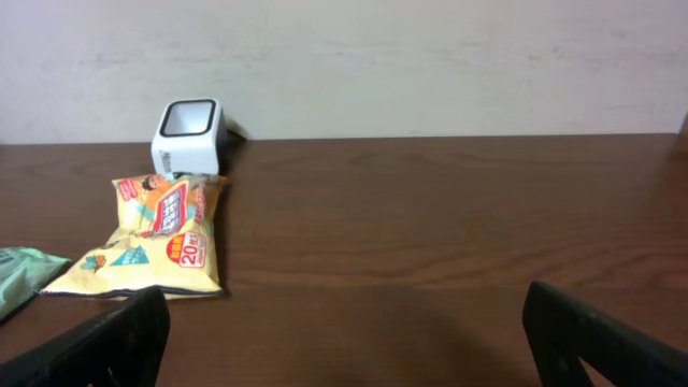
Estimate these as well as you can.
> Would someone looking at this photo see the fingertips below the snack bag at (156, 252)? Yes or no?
Yes.
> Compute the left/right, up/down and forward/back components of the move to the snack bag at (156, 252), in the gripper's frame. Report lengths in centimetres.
16.0 to the left, then 10.0 down, then 17.8 forward
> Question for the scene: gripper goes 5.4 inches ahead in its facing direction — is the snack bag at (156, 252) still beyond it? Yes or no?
Yes.
